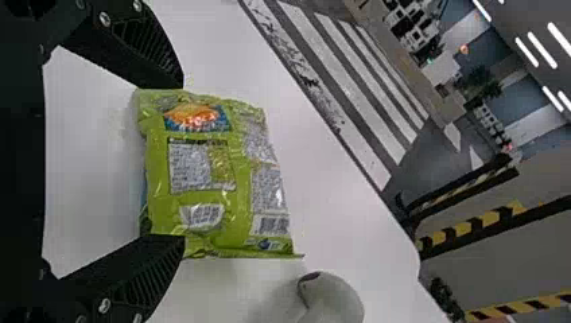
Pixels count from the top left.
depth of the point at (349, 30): 499.3cm.
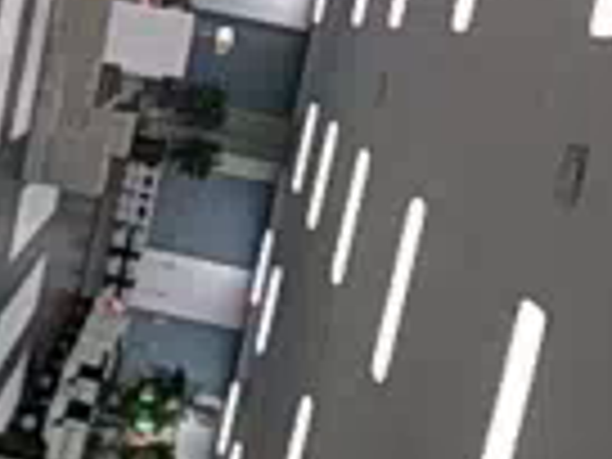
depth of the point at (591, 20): 446.5cm.
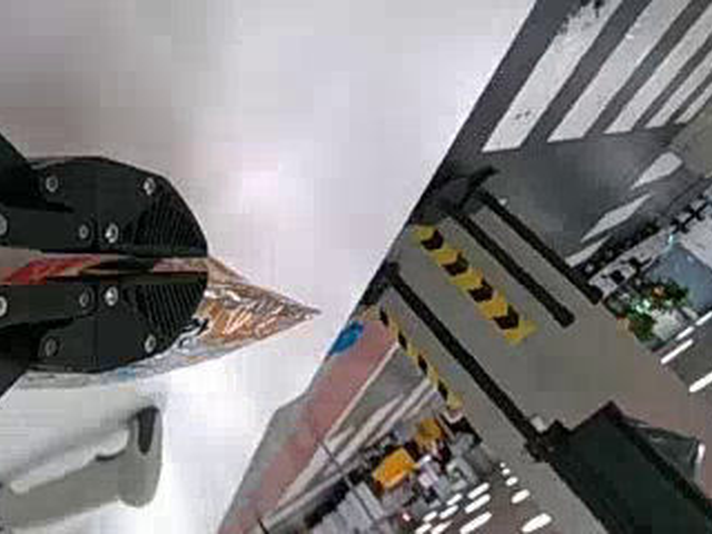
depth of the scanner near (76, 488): 49.6cm.
